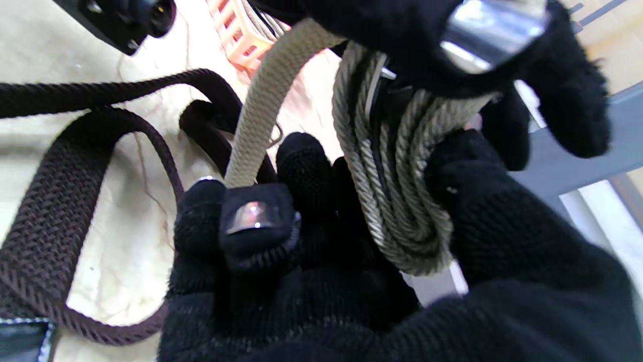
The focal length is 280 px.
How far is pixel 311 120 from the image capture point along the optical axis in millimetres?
438

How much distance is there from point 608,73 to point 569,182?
0.436 feet

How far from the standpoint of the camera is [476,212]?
0.214 feet

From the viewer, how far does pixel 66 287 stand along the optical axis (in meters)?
0.147

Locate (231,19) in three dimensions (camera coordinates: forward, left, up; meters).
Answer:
(0.333, 0.110, 0.197)

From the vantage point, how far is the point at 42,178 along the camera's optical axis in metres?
0.155

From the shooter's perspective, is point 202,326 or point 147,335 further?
point 147,335

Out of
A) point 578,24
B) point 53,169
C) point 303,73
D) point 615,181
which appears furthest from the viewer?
point 303,73

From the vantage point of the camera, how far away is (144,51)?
0.249m

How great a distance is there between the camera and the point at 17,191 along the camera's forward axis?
0.148m

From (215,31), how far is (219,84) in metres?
0.177

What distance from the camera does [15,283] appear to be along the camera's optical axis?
0.420 feet

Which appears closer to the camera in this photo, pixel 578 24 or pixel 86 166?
pixel 86 166

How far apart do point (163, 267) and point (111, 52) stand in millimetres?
181

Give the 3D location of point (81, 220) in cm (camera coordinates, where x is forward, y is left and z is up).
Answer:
(16.1, 14.3, -2.3)

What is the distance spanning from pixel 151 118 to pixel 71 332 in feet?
0.518

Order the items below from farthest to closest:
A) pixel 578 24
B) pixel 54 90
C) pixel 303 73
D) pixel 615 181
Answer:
pixel 303 73
pixel 578 24
pixel 615 181
pixel 54 90

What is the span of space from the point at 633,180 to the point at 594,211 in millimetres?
45

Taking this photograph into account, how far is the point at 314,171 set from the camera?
9.1 cm

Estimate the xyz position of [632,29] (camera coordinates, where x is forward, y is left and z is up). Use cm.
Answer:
(30.1, -35.3, 17.1)

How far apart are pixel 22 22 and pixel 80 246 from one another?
160 mm

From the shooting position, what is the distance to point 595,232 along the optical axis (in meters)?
0.285

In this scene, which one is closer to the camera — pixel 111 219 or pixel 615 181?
pixel 111 219
